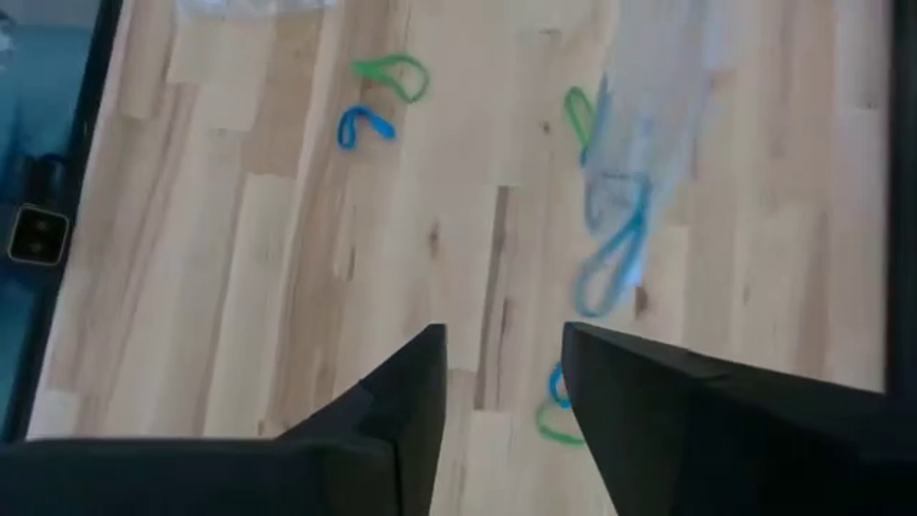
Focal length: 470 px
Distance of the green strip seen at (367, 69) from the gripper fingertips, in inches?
14.9 inches.
